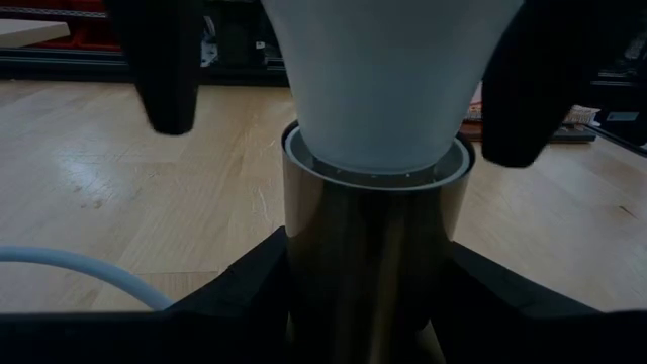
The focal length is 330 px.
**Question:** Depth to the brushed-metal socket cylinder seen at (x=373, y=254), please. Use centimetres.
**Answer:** 6.7 centimeters

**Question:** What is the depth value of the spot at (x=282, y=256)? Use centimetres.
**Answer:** 8.3 centimeters

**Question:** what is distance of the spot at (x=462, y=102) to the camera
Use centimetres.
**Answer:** 5.9 centimeters

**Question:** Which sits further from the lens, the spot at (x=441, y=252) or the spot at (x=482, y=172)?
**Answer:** The spot at (x=482, y=172)

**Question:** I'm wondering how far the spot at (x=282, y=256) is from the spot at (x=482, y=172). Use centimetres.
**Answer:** 18.9 centimeters

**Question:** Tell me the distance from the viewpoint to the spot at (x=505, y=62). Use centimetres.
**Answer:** 6.1 centimeters

